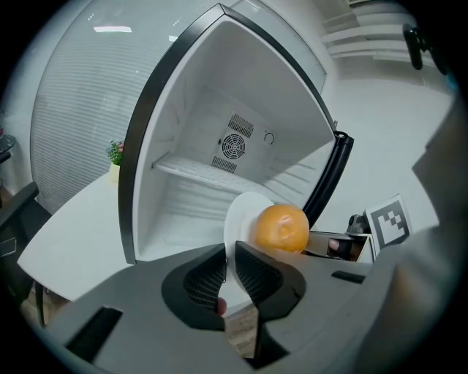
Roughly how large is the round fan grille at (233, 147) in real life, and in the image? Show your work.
Actual size ≈ 7.7 cm
Endpoints: (233, 134), (233, 158)
Apparent size = 158 − 134 = 24 px
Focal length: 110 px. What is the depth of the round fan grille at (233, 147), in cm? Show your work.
Distance = focal length × actual size / apparent size = 110 × 7.7 / 24 = 35.3 cm
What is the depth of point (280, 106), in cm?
23.0
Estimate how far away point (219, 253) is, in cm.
8.9
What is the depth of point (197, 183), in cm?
35.2
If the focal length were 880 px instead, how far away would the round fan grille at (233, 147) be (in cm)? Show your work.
Distance = focal length × actual size / apparent size = 880 × 7.7 / 24 = 282.3 cm
